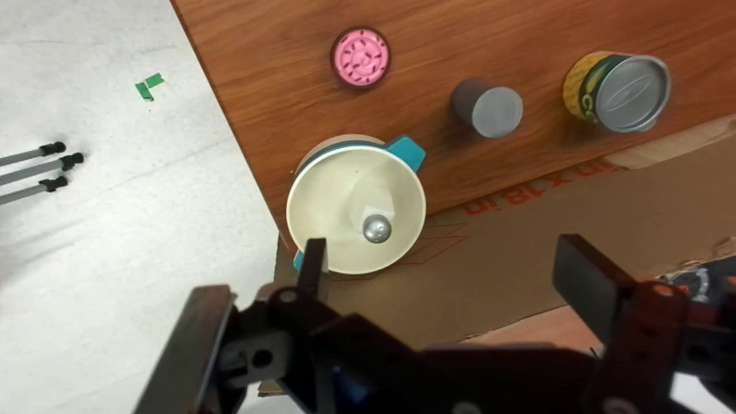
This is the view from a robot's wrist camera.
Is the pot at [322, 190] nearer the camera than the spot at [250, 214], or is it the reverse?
The pot at [322, 190]

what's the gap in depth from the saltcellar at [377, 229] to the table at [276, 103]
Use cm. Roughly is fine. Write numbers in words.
Five centimetres

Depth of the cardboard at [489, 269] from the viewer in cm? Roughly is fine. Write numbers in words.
Thirty-five centimetres

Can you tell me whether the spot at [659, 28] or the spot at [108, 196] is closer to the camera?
The spot at [659, 28]

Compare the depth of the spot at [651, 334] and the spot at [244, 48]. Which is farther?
The spot at [244, 48]

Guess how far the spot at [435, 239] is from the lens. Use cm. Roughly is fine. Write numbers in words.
Forty-two centimetres

